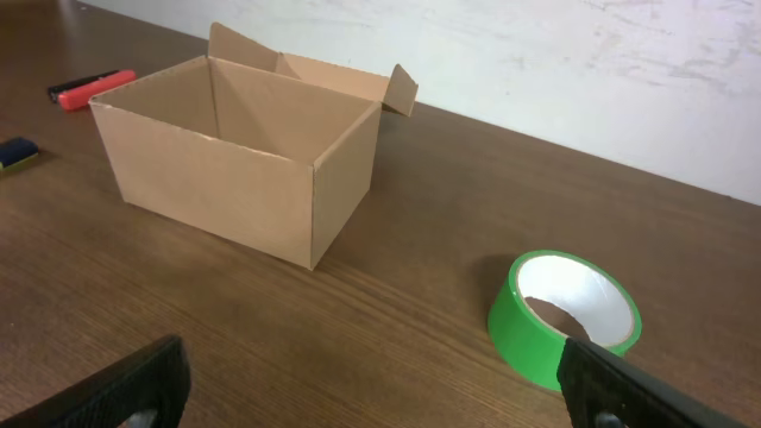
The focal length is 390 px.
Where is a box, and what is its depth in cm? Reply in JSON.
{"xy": [239, 132], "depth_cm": 43.3}
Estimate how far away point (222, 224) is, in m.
0.32
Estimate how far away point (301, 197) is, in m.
0.28
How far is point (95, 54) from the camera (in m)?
0.63
